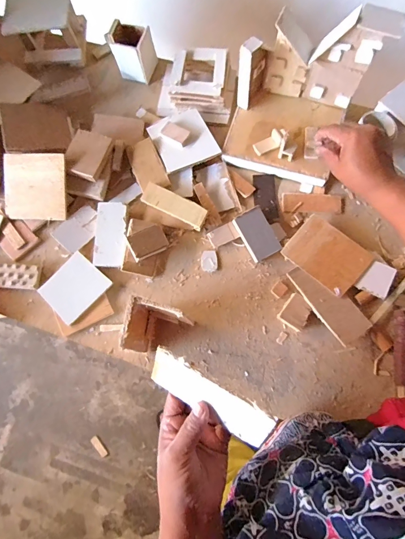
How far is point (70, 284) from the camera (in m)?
0.492
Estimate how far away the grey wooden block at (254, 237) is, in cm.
50.6
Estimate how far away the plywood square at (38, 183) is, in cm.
52.7
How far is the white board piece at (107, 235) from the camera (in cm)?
51.2
